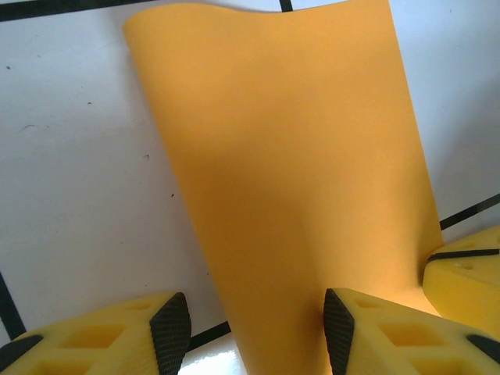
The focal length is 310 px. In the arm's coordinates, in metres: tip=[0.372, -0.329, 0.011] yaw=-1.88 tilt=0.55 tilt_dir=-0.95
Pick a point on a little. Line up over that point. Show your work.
Little: pixel (289, 172)
Where the gripper would land: (253, 301)
Error right in the picture ≈ 0.013 m
Error up in the picture ≈ 0.039 m
Picture right, in the arm's axes = (cos(yaw), sin(yaw)) = (cos(-1.88), sin(-1.88)) = (-0.304, -0.953)
Picture up, in the arm's axes = (-sin(yaw), cos(yaw)) = (0.953, -0.304)
Move = error right · picture right + error up · picture up = 0.013 · (-0.304, -0.953) + 0.039 · (0.953, -0.304) = (0.033, -0.024) m
Goal = tip + move = (0.372, -0.329) + (0.033, -0.024) = (0.405, -0.353) m
Distance to move = √(0.033² + (-0.024)²) = 0.041 m
Lined up already (within 0.02 m)? 0.041 ≥ 0.02, so no
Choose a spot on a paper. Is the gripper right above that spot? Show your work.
Paper: pixel (254, 332)
Where the gripper would land: (253, 301)
Error right in the picture ≈ 0.001 m
Error up in the picture ≈ -0.010 m
Picture right, in the arm's axes = (cos(yaw), sin(yaw)) = (cos(-1.88), sin(-1.88)) = (-0.304, -0.953)
Picture up, in the arm's axes = (-sin(yaw), cos(yaw)) = (0.953, -0.304)
Move = error right · picture right + error up · picture up = 0.001 · (-0.304, -0.953) + (-0.010) · (0.953, -0.304) = (-0.010, 0.002) m
Goal = tip + move = (0.372, -0.329) + (-0.010, 0.002) = (0.362, -0.327) m
Distance to move = √((-0.010)² + 0.002²) = 0.010 m
Lined up (within 0.02 m)? 0.010 < 0.02, so yes
